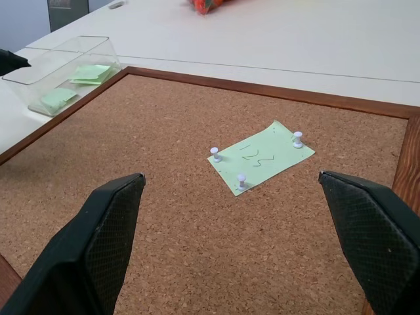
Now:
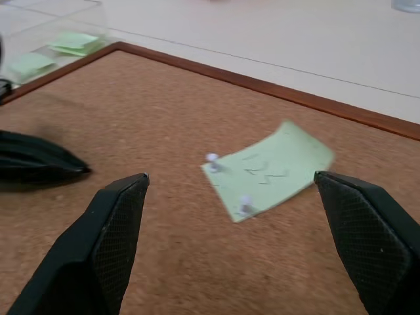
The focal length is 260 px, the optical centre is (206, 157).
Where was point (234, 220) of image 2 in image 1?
[235, 195]
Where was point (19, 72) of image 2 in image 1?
[51, 106]
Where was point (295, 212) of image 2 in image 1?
[281, 182]
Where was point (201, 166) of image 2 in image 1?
[207, 158]
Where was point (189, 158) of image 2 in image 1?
[197, 154]
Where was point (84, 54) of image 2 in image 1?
[100, 82]
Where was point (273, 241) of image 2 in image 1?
[265, 205]
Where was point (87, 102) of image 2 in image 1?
[110, 121]
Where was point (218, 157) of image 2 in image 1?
[220, 150]
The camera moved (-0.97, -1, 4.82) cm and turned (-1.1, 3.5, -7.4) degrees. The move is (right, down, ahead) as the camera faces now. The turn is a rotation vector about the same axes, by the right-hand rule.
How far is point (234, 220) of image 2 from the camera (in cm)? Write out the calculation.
In image 1: (235, 195)
Lens distortion: small
With the camera's turn undone = (235, 195) rotated by (1.1, -3.5, 7.4) degrees = (214, 192)
Disparity in y = 192 - 220 = -28 px
Pixels from centre = 192 - 157 = 35 px
Depth = (focal length × move down - pixels from centre × move ahead) / disparity = (260 × (-1) - 35 × 4.82) / (-28) = (-260 - 168.7) / (-28) = -428.7 / (-28) = 15.3 cm
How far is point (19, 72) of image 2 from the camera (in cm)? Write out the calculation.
In image 1: (51, 106)
Lens distortion: small
With the camera's turn undone = (51, 106) rotated by (1.1, -3.5, 7.4) degrees = (37, 77)
Disparity in x = 37 - 19 = 18 px
Pixels from centre = 37 - 206 = -169 px
Depth = (focal length × move right - pixels from centre × move ahead) / disparity = (260 × (-0.97) - (-169) × 4.82) / 18 = (-252.2 - (-814.58)) / 18 = 562.38 / 18 = 31.2 cm
